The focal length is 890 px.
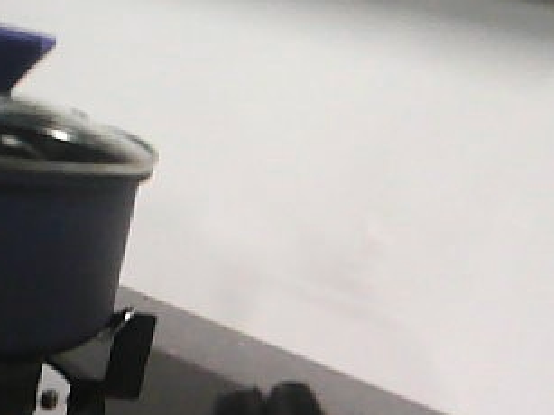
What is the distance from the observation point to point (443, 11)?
0.566 m

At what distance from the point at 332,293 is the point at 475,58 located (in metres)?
0.184

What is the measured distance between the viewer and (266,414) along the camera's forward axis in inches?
4.00

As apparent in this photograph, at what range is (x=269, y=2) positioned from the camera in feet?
2.015

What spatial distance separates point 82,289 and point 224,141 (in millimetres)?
272

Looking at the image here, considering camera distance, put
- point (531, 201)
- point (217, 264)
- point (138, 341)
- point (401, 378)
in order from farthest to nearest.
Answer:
point (217, 264)
point (401, 378)
point (531, 201)
point (138, 341)

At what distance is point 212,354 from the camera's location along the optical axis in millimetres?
595

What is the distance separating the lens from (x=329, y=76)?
60.1 centimetres

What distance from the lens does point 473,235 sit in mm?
571

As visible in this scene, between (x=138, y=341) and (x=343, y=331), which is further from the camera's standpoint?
(x=343, y=331)

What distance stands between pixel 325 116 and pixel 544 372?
0.217 meters

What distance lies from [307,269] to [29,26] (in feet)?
0.968

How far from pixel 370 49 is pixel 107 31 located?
20.8 centimetres

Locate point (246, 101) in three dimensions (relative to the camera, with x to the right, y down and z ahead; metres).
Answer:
(-0.022, -0.075, 0.628)

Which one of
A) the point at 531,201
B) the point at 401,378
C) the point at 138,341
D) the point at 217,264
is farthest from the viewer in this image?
the point at 217,264

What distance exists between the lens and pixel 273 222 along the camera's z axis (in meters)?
0.629

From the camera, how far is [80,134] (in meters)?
0.423

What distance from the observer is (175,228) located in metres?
0.661

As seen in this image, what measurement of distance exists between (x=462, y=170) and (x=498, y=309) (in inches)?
3.60

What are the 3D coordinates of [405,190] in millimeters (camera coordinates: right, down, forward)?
(84, -11, 587)

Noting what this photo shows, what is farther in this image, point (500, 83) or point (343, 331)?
point (343, 331)

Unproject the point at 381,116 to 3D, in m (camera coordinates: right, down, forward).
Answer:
(0.069, -0.060, 0.589)

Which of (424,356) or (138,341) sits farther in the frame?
(424,356)
